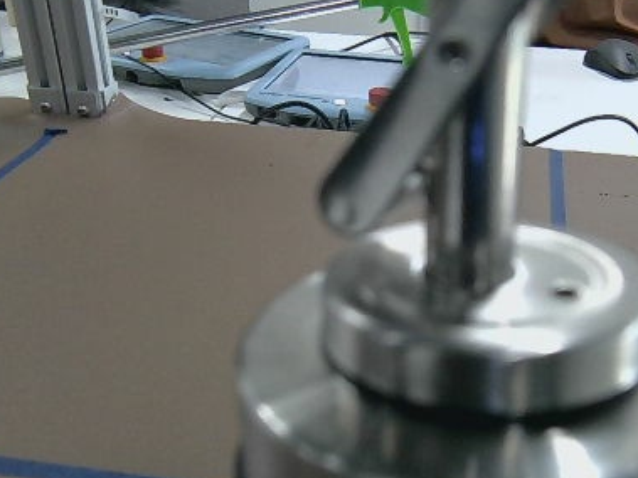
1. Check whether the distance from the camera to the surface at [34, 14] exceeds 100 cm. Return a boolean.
false
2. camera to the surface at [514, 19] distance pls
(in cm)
15
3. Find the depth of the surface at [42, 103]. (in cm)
68
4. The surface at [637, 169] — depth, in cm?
59
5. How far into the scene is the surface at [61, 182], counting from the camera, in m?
0.58
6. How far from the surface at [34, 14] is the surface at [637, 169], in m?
0.48
